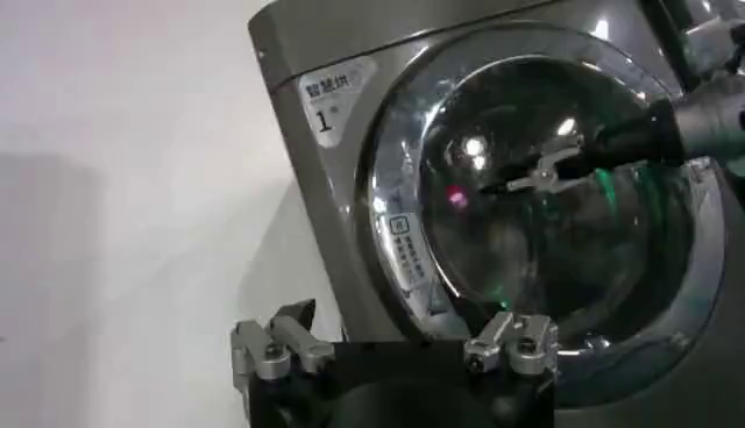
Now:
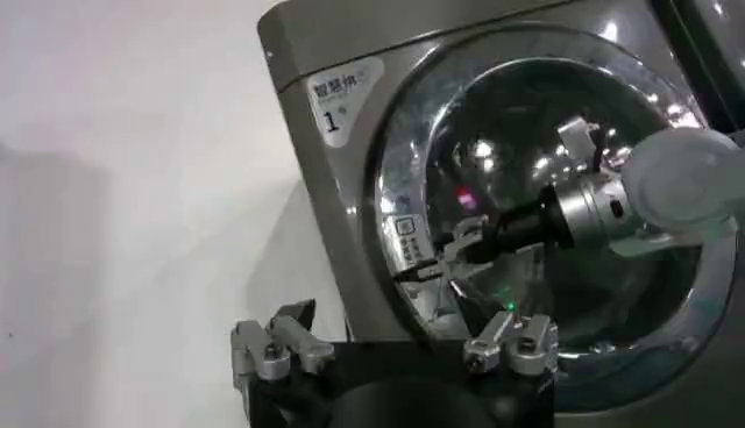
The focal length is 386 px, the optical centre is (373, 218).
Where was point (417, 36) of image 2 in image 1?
[409, 35]
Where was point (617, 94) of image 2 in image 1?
[607, 92]
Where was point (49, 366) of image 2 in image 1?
[42, 371]
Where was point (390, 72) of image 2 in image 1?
[382, 72]
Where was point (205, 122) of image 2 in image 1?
[198, 123]
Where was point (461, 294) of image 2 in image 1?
[458, 294]
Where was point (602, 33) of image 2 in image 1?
[592, 31]
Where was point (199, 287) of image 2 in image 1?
[193, 289]
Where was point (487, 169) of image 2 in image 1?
[478, 167]
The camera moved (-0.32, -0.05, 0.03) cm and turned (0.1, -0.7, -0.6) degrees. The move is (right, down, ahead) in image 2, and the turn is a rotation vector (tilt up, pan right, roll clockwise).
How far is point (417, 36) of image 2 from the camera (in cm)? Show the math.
Match in image 1: (409, 35)
Lens distortion: small
Corrected for the turn = (409, 35) rotated by (-0.1, 0.7, 0.6) degrees = (416, 36)
Disparity in x = 416 - 417 = -1 px, too small to triangulate
Estimated depth ≈ 63.1 cm
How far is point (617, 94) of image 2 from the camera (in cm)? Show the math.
Match in image 1: (607, 92)
Lens distortion: small
Corrected for the turn = (607, 92) rotated by (-0.1, 0.7, 0.6) degrees = (615, 94)
Disparity in x = 615 - 617 = -2 px, too small to triangulate
Estimated depth ≈ 61.8 cm
